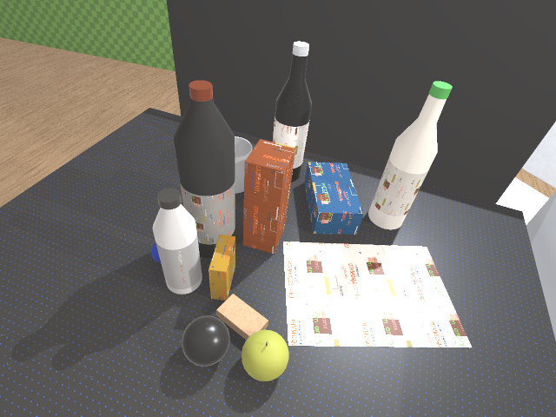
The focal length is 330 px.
the bottle near [177, 243] depth value - 19 inches.
the ball near [205, 340] camera depth - 18 inches.
nearest pick (the box near [332, 199], pixel [450, 112]) - The box near [332, 199].
dist pixel [413, 221] to the ball near [205, 340] - 20 inches.
pixel [301, 342] range from camera - 20 inches.
